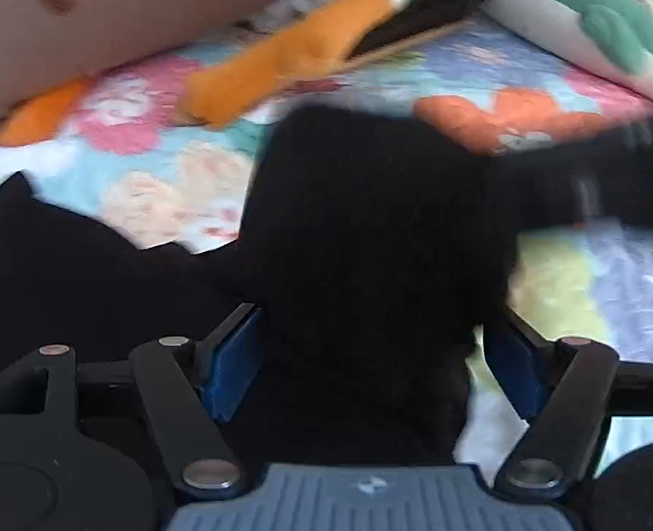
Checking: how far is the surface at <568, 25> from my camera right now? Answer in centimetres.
43.9cm or so.
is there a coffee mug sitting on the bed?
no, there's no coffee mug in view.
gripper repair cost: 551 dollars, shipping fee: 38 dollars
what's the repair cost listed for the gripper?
the gripper repair cost is listed as 551 dollars.
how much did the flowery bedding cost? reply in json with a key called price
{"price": "can't tell from the photo"}
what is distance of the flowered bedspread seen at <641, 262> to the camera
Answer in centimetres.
Estimated at 30.4cm.
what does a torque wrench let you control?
it lets you control how tightly a bolt or nut gets turned.
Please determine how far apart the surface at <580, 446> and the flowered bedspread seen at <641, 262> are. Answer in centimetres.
Straight line: 28.9cm.
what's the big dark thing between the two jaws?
it looks like a piece of black fabric, maybe a garment.
